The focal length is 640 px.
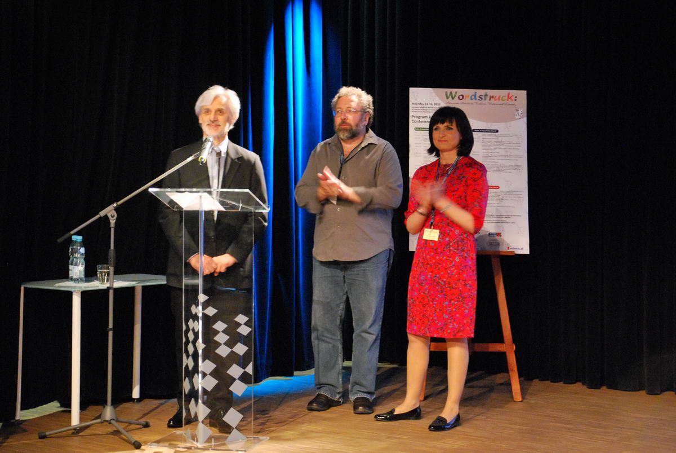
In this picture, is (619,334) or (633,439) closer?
(633,439)

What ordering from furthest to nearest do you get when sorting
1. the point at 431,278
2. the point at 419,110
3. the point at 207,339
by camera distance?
the point at 419,110 > the point at 431,278 > the point at 207,339

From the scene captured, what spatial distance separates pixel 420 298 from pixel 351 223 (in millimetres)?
610

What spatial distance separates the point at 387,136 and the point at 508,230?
1270 millimetres

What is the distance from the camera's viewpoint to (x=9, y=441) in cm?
313

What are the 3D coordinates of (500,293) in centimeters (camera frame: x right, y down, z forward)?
(103, 42, 406)

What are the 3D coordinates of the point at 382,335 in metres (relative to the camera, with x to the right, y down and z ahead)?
(0.34, 0.84, 4.96)

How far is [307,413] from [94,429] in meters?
1.13

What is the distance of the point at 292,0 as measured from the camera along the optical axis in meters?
4.78

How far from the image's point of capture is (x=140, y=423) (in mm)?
3318

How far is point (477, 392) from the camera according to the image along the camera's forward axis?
4.17m

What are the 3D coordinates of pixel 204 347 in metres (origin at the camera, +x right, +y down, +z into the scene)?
(-0.57, 0.52, 2.77)

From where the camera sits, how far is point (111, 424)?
3.22m

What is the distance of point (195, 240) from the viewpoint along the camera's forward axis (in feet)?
9.21

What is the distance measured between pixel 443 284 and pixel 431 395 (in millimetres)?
1142

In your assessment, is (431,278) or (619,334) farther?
(619,334)

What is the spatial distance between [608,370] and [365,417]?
187 cm

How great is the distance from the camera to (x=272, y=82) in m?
4.61

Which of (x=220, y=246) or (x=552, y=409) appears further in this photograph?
(x=552, y=409)

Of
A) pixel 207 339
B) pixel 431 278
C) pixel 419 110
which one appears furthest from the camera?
pixel 419 110

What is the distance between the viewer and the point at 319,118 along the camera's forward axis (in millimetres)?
4938

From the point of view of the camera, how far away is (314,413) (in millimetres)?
3633

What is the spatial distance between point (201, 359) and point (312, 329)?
1.10m
